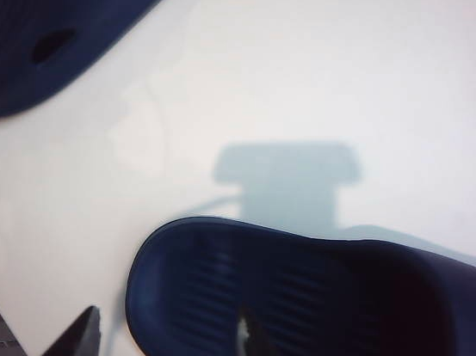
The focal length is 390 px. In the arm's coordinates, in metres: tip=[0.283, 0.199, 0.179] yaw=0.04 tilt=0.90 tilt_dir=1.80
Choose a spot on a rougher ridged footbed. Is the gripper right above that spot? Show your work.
Rougher ridged footbed: pixel (339, 304)
Going straight down, the gripper lands at: (243, 304)
Offset right in the picture ≈ 0.049 m
Offset up in the picture ≈ 0.001 m
Picture right, in the arm's axes = (cos(yaw), sin(yaw)) = (cos(0.04), sin(0.04)) = (0.999, 0.040)
Picture up, in the arm's axes = (-sin(yaw), cos(yaw)) = (-0.040, 0.999)
Move = offset right × picture right + offset up × picture up = 0.049 × (0.999, 0.040) + 0.001 × (-0.040, 0.999) = (0.049, 0.003) m
Goal = tip + move = (0.283, 0.199) + (0.049, 0.003) = (0.332, 0.202) m
Distance to move = √(0.049² + 0.003²) = 0.049 m
Lined up (within 0.02 m)? 0.049 ≥ 0.02, so no
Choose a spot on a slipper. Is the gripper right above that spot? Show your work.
Slipper: pixel (25, 23)
Going straight down, the gripper lands at: (243, 304)
Offset right in the picture ≈ -0.139 m
Offset up in the picture ≈ 0.173 m
Picture right, in the arm's axes = (cos(yaw), sin(yaw)) = (cos(0.04), sin(0.04)) = (0.999, 0.040)
Picture up, in the arm's axes = (-sin(yaw), cos(yaw)) = (-0.040, 0.999)
Move = offset right × picture right + offset up × picture up = -0.139 × (0.999, 0.040) + 0.173 × (-0.040, 0.999) = (-0.146, 0.167) m
Goal = tip + move = (0.283, 0.199) + (-0.146, 0.167) = (0.137, 0.366) m
Distance to move = √((-0.146)² + 0.167²) = 0.222 m
Lined up (within 0.02 m)? 0.222 ≥ 0.02, so no
